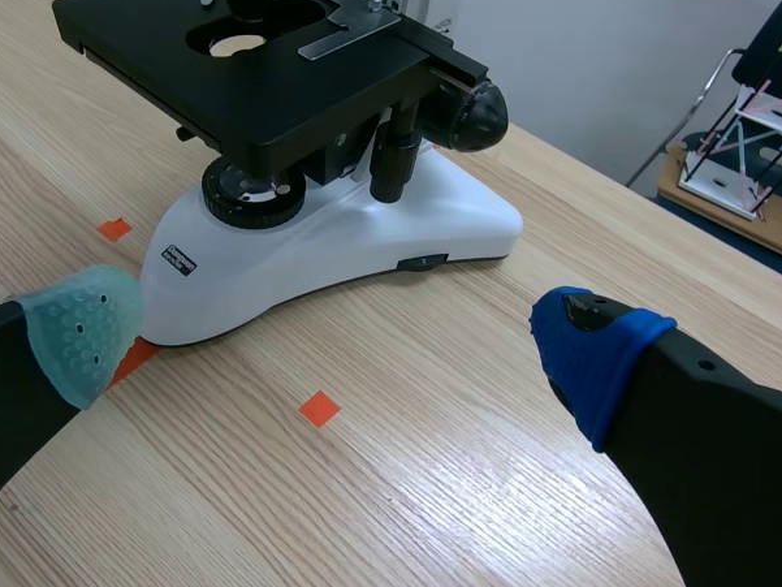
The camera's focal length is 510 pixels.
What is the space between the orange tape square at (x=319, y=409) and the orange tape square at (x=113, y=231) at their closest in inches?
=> 8
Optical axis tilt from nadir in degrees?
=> 38
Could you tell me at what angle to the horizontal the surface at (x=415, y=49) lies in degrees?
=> 3
